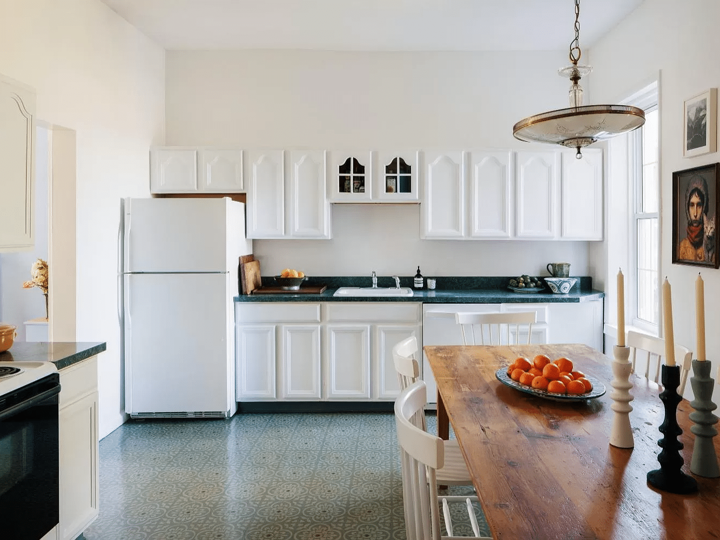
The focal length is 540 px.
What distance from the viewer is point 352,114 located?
4662 mm

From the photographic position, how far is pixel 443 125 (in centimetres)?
466

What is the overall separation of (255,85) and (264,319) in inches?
81.0

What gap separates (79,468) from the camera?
2323 millimetres

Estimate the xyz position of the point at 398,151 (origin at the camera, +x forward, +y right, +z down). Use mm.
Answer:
(4293, 308, -951)

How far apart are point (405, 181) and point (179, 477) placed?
8.79 feet

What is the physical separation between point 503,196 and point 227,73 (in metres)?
2.59

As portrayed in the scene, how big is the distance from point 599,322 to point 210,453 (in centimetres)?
307

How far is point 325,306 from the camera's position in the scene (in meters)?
4.14

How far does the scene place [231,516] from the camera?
2642mm

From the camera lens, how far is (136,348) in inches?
156

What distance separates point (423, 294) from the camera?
432 cm

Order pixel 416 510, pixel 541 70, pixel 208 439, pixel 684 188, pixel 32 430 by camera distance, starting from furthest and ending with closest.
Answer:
pixel 541 70 > pixel 208 439 > pixel 684 188 > pixel 32 430 > pixel 416 510

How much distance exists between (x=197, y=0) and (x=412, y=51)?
182cm

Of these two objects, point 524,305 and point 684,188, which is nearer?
point 684,188

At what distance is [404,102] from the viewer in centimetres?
467

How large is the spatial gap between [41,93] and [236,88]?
6.04ft

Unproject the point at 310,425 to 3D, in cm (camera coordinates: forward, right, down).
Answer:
(397, -36, 115)

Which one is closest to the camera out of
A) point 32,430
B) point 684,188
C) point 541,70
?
point 32,430

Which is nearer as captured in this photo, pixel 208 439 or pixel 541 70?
pixel 208 439

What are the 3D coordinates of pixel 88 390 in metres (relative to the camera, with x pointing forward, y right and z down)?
(2.41, -1.21, 0.54)

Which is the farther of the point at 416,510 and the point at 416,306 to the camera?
the point at 416,306

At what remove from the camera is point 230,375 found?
407 centimetres
